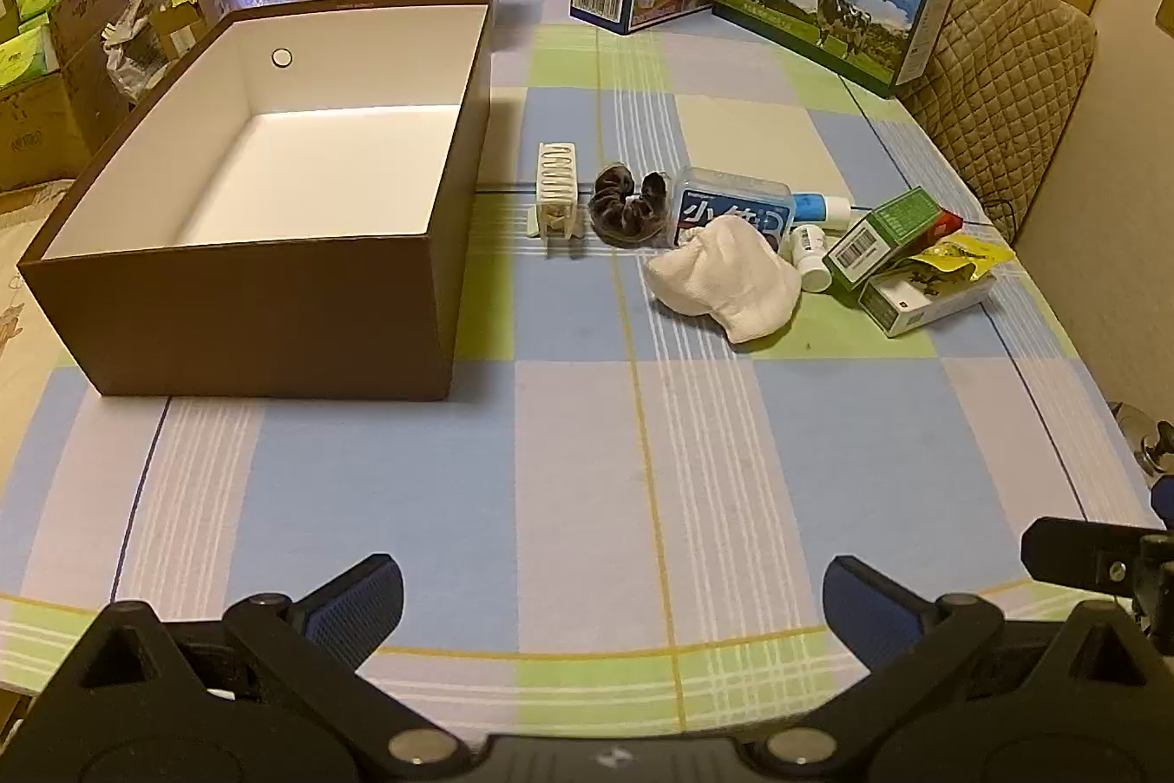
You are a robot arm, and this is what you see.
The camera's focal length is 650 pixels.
Nudging the green carton at (888, 238) so it sits further from the image's vertical centre line means moving it which way, right or left?
Right

To tow the open brown box at (285, 305) closer to the centre of the photo, which side of it should the rope be tied to, right or left?
Right

